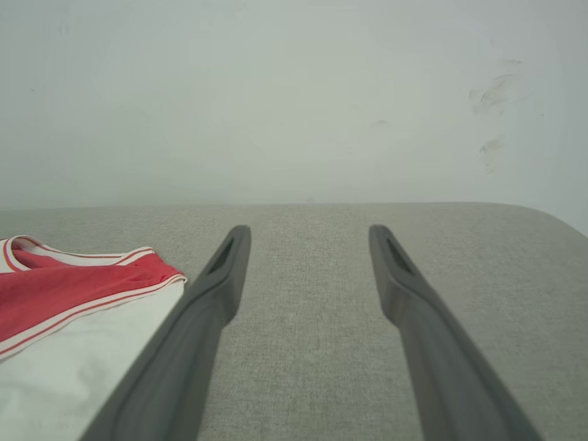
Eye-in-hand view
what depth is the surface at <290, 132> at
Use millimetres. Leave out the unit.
555
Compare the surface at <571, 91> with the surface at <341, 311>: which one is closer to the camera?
surface at <341, 311>
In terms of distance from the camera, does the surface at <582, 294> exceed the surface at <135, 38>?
No.
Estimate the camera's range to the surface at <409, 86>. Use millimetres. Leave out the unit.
499
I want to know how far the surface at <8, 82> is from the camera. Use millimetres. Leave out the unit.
551
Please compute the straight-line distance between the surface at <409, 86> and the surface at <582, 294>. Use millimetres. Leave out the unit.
396
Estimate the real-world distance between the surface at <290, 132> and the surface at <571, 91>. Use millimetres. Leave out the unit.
499
